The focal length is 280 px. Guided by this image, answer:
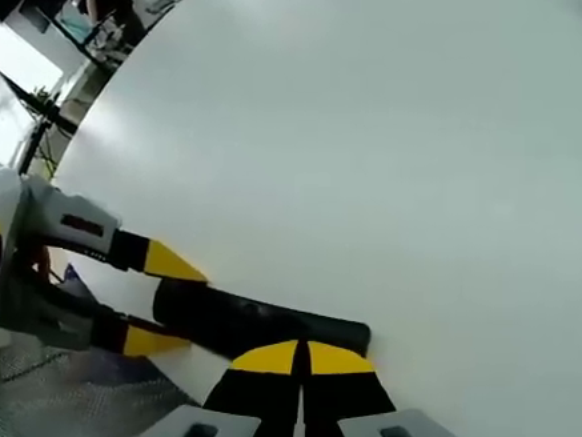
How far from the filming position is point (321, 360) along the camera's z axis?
0.087 meters

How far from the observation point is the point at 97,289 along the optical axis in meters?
0.248

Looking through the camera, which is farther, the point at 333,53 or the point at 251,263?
the point at 333,53

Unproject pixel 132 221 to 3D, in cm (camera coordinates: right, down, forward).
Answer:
(-16.2, 0.5, 25.6)

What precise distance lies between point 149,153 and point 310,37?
220 millimetres

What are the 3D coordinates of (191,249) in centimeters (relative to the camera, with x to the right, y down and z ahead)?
(-7.5, 2.4, 20.2)

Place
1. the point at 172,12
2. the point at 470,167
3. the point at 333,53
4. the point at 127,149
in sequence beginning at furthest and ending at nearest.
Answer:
the point at 172,12 → the point at 127,149 → the point at 333,53 → the point at 470,167

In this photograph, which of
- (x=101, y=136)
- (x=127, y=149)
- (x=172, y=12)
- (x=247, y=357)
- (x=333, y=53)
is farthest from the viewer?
(x=172, y=12)

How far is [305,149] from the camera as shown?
0.189 metres

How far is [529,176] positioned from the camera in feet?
0.373

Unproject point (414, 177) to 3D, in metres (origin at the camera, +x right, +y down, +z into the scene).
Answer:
(0.070, -0.023, 0.147)

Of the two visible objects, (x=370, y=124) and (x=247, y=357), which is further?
(x=370, y=124)

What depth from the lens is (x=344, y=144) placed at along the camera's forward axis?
0.580 feet

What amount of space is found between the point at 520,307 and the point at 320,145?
0.156m

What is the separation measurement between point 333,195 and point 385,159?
1.52 inches

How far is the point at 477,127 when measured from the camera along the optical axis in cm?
13.8

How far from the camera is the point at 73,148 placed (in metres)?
0.527

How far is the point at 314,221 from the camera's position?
0.165 metres

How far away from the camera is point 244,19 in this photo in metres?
0.342

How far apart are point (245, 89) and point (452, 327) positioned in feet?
0.845

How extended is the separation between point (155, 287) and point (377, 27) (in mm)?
303

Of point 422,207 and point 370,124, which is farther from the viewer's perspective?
point 370,124

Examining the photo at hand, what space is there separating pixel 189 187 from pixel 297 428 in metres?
0.199
